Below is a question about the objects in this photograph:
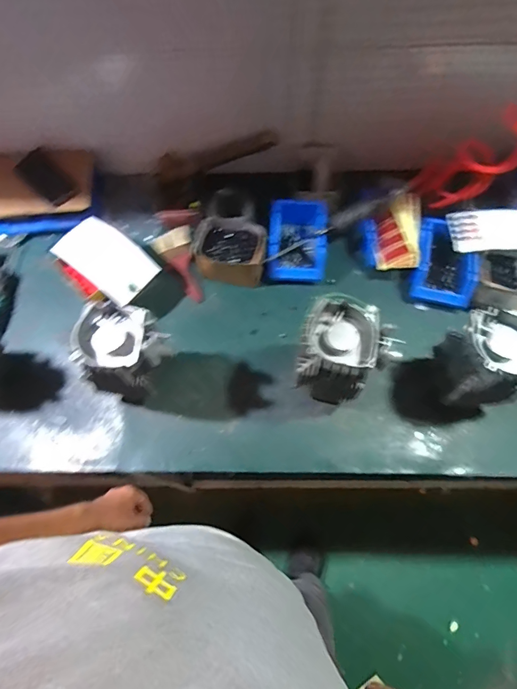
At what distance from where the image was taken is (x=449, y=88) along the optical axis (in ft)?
2.873

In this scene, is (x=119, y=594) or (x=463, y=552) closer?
(x=119, y=594)

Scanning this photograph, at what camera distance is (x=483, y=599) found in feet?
4.490

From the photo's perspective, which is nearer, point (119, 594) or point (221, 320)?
point (119, 594)

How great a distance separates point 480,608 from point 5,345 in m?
1.635

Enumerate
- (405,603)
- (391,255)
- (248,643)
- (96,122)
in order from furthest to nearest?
1. (405,603)
2. (96,122)
3. (391,255)
4. (248,643)

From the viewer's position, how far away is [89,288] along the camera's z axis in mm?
860

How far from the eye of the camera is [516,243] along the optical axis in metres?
0.837

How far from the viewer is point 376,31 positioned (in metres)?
0.779

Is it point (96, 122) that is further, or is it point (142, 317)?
point (96, 122)

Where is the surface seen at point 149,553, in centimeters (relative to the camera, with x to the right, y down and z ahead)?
(-7.5, 14.4, 27.7)

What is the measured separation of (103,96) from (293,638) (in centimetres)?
116.5

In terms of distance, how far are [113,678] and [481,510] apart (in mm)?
1521

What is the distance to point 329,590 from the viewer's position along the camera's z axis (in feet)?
4.315

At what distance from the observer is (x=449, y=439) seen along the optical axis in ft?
2.604

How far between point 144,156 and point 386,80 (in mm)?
680

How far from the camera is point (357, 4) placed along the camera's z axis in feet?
2.397

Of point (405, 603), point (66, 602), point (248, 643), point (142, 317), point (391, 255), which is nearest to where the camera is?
point (66, 602)

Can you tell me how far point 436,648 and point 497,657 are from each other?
0.174m

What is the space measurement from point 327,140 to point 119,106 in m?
0.543

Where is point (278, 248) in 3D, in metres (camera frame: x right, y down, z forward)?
(0.044, -0.212, 0.888)

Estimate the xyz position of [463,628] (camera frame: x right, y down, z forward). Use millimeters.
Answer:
(653, 907, 1283)

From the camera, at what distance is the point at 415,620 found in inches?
50.99
